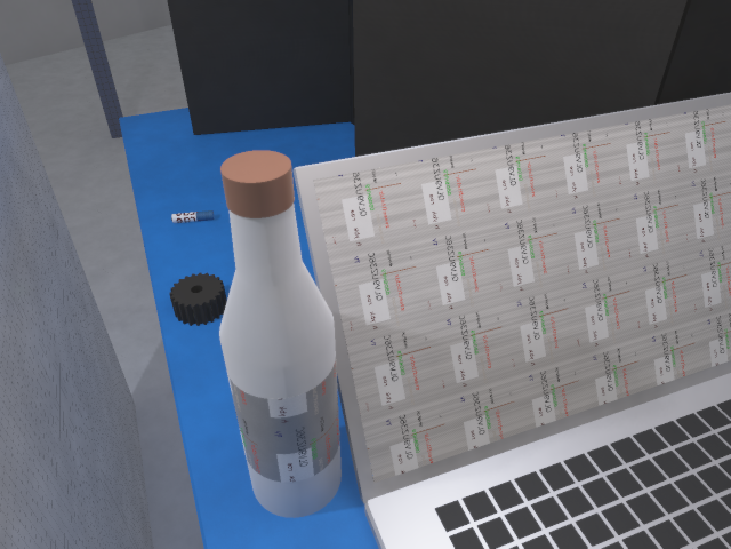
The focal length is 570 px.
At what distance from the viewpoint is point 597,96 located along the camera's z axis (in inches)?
16.54

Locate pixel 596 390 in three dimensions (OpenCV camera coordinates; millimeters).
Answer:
(164, 82, 406)

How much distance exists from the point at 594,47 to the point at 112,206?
174.7cm

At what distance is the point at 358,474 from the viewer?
1.170 feet

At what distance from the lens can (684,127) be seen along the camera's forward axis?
16.25 inches

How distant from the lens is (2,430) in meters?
0.428

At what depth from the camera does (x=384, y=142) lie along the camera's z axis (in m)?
0.486

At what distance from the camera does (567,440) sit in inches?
15.52

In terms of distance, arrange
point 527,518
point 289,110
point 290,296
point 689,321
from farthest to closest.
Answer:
point 289,110 > point 689,321 > point 527,518 > point 290,296

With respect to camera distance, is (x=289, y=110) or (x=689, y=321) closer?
(x=689, y=321)

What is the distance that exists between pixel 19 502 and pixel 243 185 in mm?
348

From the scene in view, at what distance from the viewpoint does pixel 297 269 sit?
0.889ft

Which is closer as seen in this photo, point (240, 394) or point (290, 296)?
point (290, 296)

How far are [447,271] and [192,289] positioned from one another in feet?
0.831

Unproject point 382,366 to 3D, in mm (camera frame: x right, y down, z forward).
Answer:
(10, 57, 356)

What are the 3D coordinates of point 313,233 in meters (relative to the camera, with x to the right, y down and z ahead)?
(-0.031, -0.024, 0.338)

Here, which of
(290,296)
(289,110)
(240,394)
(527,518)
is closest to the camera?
(290,296)

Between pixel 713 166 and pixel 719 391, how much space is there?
0.167 metres

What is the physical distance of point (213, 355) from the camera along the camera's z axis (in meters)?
0.475

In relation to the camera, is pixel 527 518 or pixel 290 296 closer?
pixel 290 296

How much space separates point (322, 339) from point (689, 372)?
303 mm

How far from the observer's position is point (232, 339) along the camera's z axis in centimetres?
28.2

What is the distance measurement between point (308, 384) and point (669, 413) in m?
0.278
